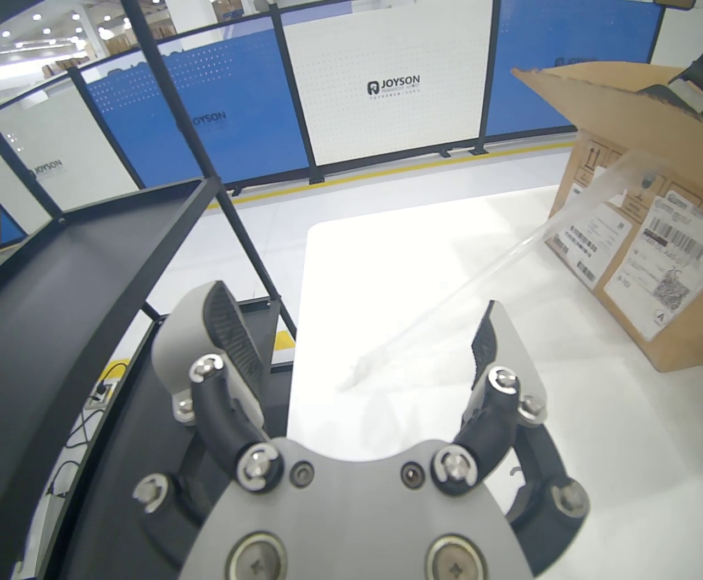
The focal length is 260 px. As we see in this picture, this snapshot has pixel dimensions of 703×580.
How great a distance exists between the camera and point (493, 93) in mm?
2022

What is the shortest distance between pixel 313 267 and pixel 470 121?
7.982 ft

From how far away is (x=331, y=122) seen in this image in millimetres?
2055

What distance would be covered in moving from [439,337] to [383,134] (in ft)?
7.525

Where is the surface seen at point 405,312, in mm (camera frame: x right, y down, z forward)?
(60, 30, 341)

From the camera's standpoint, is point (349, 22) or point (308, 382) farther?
point (349, 22)

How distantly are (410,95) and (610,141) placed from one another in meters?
2.205

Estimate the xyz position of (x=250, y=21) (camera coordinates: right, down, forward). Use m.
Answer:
(-0.714, -1.762, 1.592)

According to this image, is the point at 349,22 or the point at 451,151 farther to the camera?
the point at 451,151

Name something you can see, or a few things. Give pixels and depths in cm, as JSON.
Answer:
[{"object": "box wall", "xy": [565, 192], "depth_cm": 33.7}]

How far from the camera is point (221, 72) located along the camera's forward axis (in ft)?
5.740

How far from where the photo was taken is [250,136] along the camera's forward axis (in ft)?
6.728

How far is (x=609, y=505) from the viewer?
0.178m

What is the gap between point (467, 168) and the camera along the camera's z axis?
2.142 m

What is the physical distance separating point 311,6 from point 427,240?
2.143m

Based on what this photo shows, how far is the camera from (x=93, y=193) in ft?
6.653

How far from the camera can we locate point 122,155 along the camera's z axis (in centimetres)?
194.1
